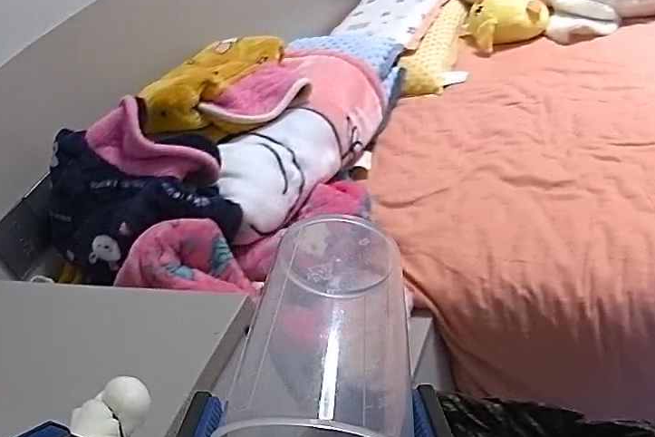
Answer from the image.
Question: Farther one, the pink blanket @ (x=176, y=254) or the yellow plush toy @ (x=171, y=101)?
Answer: The yellow plush toy

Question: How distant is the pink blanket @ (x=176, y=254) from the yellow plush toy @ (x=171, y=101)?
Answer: 11.1 inches

